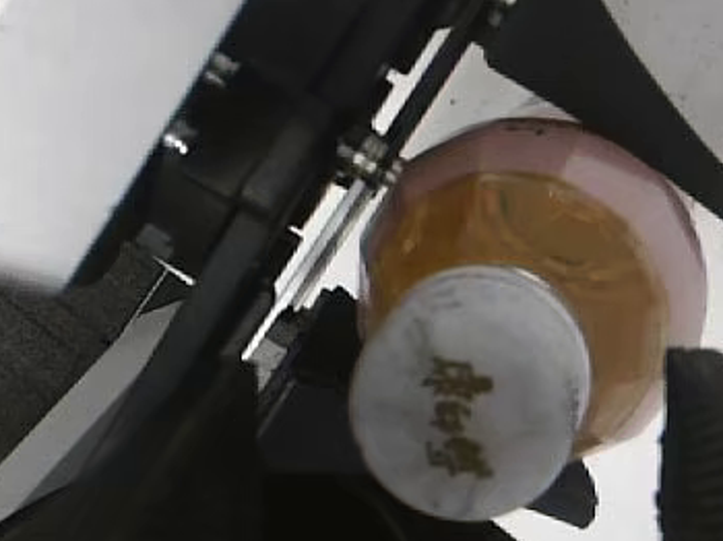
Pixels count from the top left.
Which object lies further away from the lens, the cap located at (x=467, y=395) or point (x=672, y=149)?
Point (x=672, y=149) is further away.
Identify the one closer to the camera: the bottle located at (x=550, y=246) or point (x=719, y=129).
The bottle located at (x=550, y=246) is nearer.
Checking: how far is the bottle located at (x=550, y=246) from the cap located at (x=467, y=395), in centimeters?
Best guess: 4.2 centimeters.
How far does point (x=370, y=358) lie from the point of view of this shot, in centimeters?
Around 13.3 centimeters.
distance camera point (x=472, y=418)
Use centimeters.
Roughly 13.0 centimeters from the viewpoint.
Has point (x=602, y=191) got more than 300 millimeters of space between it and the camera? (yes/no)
No
